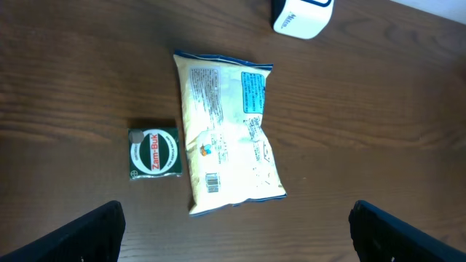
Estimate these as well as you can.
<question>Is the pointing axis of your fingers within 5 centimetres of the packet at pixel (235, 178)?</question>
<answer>no</answer>
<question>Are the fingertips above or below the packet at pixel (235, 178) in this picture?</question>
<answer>below</answer>
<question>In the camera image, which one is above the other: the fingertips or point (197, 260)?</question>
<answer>the fingertips</answer>
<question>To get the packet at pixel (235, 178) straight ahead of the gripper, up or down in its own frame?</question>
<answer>down</answer>
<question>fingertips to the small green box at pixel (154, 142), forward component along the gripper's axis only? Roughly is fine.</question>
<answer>19 centimetres</answer>
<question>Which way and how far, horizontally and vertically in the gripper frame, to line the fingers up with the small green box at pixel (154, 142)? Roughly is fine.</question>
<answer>left by 10 centimetres; down by 7 centimetres</answer>
